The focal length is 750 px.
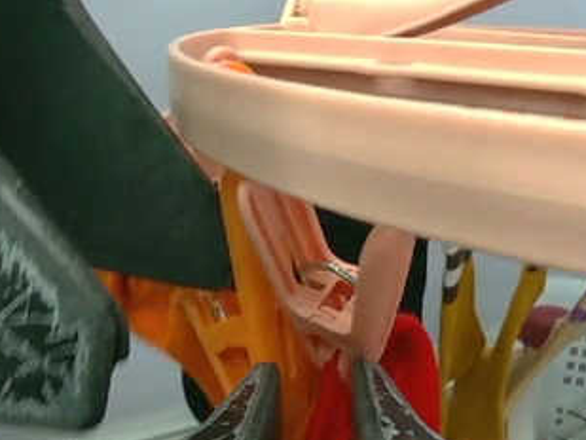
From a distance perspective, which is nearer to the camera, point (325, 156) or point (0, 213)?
point (0, 213)

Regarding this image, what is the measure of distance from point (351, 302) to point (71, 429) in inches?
3.15

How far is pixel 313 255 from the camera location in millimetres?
153

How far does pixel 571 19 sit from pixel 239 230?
1.879 feet

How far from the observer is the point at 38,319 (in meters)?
0.07

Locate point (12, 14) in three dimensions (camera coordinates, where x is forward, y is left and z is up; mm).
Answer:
(155, 56, 41)

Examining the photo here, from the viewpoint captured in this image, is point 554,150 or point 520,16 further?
point 520,16

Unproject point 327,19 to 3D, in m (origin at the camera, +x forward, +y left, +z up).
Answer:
(0.264, -0.012, 0.069)

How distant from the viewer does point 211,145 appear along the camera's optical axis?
14.0 cm

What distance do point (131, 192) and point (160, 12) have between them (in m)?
0.38

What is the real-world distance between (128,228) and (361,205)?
0.210 ft

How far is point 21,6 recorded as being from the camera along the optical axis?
6.08 inches

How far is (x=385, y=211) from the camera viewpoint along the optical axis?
4.15 inches

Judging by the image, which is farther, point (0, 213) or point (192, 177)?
point (192, 177)

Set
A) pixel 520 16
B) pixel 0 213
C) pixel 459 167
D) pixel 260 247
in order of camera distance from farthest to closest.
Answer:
1. pixel 520 16
2. pixel 260 247
3. pixel 459 167
4. pixel 0 213

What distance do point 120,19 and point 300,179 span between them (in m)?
0.42

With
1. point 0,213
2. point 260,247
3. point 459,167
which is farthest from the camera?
point 260,247

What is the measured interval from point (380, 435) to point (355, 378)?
0.03m

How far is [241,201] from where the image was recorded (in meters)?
0.14

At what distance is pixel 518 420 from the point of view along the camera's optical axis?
467 mm

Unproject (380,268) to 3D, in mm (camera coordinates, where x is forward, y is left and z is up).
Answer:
(133, -16, -9)

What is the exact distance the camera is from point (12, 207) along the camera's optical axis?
72mm

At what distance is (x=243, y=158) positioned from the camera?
130 mm
